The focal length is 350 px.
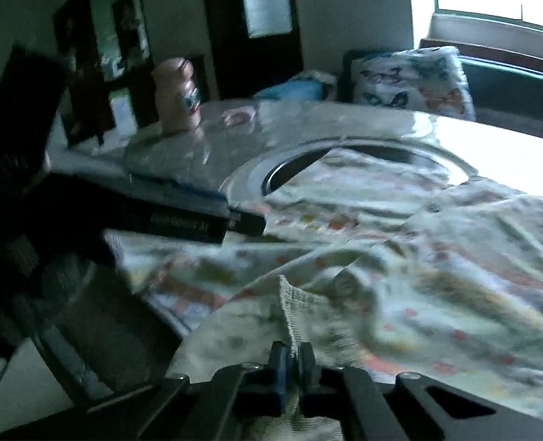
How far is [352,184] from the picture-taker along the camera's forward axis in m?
0.38

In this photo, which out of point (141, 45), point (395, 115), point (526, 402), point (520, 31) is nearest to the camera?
point (526, 402)

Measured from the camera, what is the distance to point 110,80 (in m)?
3.51

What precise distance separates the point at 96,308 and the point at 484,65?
1.98 m

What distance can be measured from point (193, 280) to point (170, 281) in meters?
0.02

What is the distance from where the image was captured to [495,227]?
10.32 inches

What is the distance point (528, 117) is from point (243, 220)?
189.7 cm

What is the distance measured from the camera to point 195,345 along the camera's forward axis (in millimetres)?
165

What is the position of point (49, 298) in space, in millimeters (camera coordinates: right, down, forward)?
(-120, 37, 155)

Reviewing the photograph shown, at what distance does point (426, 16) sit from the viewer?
192.0cm

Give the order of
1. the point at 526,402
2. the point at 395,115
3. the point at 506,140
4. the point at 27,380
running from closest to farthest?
the point at 526,402
the point at 27,380
the point at 506,140
the point at 395,115

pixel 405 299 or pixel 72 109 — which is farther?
pixel 72 109

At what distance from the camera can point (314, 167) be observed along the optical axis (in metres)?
0.42

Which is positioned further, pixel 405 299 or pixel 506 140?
pixel 506 140

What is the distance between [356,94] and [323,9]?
2.583 ft

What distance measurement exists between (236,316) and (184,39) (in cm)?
300.7

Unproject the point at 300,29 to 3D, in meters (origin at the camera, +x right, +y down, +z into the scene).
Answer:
(0.174, -1.318, 2.096)

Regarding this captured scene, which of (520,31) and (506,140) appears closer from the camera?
(506,140)

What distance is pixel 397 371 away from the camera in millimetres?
161

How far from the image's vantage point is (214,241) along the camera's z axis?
193 mm

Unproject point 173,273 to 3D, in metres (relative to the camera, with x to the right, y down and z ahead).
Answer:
(-0.075, 0.039, 0.254)

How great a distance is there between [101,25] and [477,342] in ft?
14.12

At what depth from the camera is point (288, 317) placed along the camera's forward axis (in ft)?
0.62
